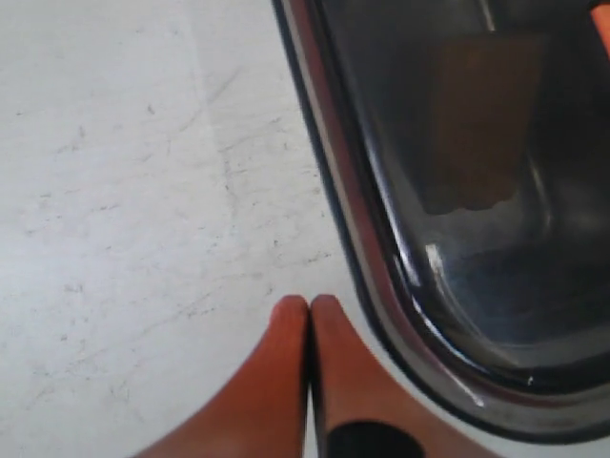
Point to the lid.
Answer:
[381,305]

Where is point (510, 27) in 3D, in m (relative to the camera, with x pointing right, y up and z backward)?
(0.079, 0.069, -0.181)

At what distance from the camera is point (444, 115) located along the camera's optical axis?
182 millimetres

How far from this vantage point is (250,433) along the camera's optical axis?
63mm

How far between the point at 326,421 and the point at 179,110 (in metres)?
0.146

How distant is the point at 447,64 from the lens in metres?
0.183

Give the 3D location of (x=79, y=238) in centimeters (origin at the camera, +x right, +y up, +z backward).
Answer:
(-8.8, -1.2, -18.5)

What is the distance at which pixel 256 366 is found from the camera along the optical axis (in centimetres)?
8.3

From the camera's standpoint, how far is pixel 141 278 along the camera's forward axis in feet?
0.609

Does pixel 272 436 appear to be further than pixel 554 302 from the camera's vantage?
No

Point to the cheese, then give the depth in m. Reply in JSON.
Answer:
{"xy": [472, 124], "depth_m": 0.181}

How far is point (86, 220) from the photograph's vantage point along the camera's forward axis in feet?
0.608

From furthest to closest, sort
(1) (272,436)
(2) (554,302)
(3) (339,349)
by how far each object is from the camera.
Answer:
(2) (554,302) → (3) (339,349) → (1) (272,436)

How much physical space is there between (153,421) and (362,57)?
0.539ft

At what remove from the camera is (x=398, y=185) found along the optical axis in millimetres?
183

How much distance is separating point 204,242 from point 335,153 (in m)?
0.063

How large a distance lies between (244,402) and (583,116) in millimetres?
167

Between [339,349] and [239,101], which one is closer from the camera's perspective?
[339,349]

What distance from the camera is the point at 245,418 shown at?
2.65 inches
